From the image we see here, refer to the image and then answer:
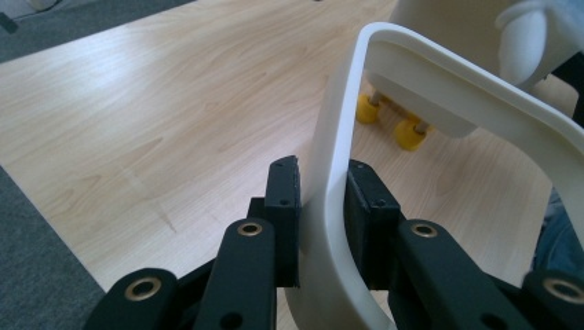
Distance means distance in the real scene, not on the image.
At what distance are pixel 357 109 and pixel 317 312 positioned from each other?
35.9 cm

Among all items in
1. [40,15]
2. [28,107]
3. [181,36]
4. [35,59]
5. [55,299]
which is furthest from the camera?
[40,15]

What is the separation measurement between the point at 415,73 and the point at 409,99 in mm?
154

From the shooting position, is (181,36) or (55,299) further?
(55,299)

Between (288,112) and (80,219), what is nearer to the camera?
(80,219)

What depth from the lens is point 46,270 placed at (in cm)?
81.5

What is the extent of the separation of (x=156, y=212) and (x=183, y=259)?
54mm

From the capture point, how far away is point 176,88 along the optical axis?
1.232 ft

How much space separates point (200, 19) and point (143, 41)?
9.9cm

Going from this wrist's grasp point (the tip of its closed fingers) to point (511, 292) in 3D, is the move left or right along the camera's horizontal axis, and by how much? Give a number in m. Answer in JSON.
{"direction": "right", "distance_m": 0.037}

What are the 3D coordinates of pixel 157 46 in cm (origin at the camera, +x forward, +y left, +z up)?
(40.9, 18.5, 16.4)

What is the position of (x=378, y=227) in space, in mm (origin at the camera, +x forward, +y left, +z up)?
(76, -22, -16)

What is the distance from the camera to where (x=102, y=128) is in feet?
1.059

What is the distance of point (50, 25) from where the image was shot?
126.7 centimetres

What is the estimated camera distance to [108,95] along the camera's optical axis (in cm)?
34.8

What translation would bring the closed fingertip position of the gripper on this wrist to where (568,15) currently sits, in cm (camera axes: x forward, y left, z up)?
(7.8, -16.8, 10.4)

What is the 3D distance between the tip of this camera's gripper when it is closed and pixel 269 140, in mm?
255

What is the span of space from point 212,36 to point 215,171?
0.773 ft

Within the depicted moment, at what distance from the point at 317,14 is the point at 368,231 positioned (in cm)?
55.0

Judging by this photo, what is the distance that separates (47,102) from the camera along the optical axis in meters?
0.326

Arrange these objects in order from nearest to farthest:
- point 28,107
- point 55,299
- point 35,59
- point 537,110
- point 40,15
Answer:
point 537,110 < point 28,107 < point 35,59 < point 55,299 < point 40,15

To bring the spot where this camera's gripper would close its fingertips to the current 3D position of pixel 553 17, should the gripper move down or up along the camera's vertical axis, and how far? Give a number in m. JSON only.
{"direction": "up", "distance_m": 0.103}

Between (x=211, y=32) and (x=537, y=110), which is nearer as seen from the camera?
(x=537, y=110)

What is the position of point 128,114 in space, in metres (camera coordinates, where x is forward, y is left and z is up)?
(0.339, 0.186, 0.058)

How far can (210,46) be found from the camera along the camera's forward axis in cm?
43.2

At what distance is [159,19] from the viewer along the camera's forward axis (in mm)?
440

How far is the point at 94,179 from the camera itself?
29.1 cm
